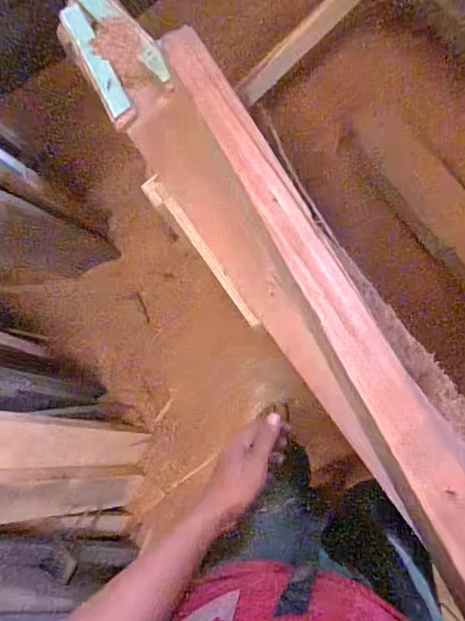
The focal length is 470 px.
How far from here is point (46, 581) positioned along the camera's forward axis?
3.698ft

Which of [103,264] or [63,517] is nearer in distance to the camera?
[63,517]

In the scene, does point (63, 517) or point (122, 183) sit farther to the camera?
point (122, 183)

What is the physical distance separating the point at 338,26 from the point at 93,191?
30.59 inches

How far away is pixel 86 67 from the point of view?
85.0cm

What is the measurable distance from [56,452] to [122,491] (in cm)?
24.4

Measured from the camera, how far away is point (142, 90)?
0.804 meters

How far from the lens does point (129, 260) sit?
1.412 m

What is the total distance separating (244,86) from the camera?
104.9 cm

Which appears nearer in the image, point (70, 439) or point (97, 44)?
point (97, 44)

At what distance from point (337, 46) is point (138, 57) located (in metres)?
0.441

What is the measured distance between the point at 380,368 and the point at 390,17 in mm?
814

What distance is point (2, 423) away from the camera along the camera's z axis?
106.0cm

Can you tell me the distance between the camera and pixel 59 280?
1299 millimetres

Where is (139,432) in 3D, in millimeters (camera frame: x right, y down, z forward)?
(-271, 358, 1362)

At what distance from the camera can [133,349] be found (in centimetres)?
138.0

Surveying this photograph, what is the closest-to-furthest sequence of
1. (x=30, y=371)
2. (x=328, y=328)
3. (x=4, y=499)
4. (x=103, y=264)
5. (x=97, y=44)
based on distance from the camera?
(x=328, y=328) → (x=97, y=44) → (x=4, y=499) → (x=30, y=371) → (x=103, y=264)

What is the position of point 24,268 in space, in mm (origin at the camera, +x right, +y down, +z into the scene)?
(-548, -112, 1227)

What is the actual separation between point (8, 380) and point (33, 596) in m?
0.509

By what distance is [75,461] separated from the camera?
4.075ft

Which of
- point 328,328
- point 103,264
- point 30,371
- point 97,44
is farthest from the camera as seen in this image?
point 103,264

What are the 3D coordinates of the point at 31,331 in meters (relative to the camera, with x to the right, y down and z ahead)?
(-0.543, 0.057, 1.258)

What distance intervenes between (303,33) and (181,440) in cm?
112.0
